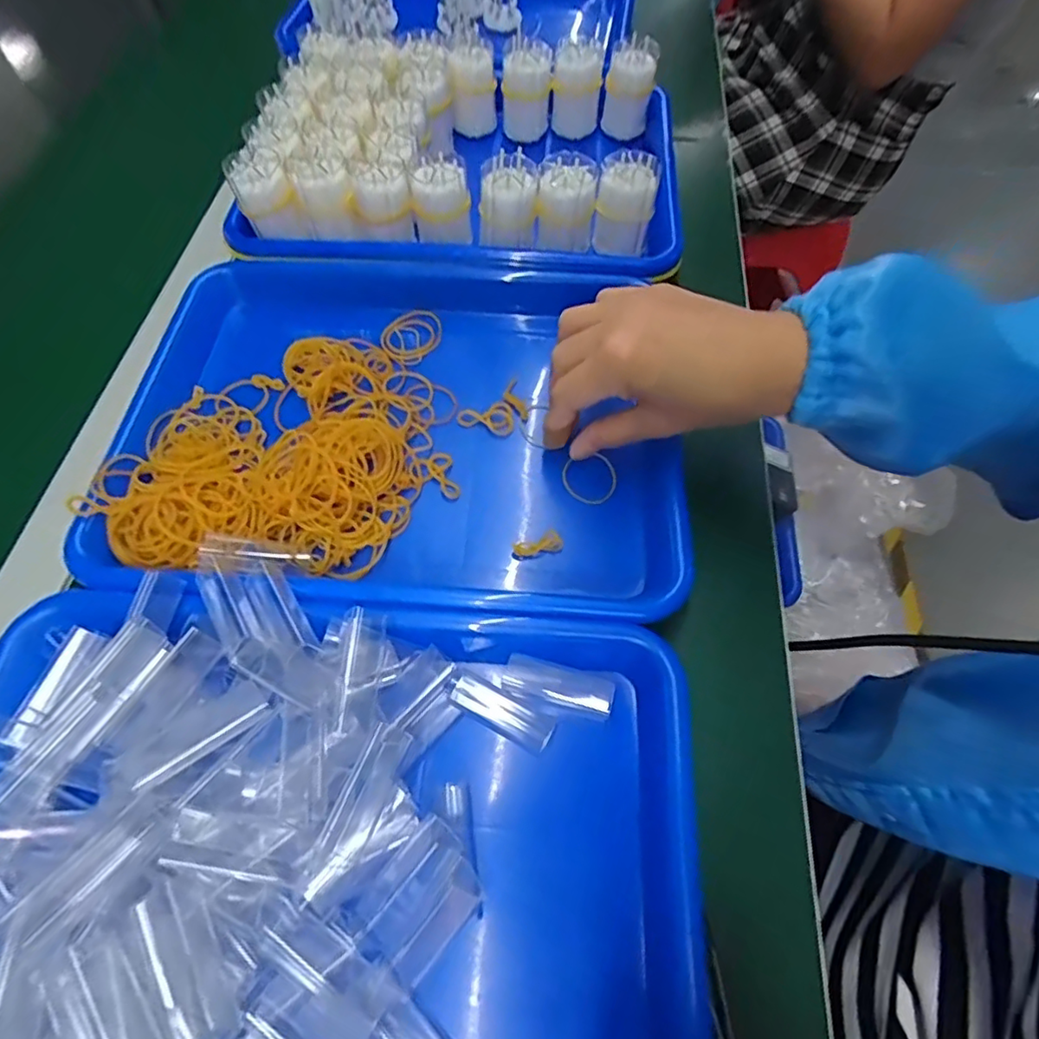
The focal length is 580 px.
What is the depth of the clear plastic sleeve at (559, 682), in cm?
29.3
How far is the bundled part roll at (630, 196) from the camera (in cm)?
41.3
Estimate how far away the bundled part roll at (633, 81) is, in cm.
50.2
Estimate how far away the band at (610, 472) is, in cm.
35.4
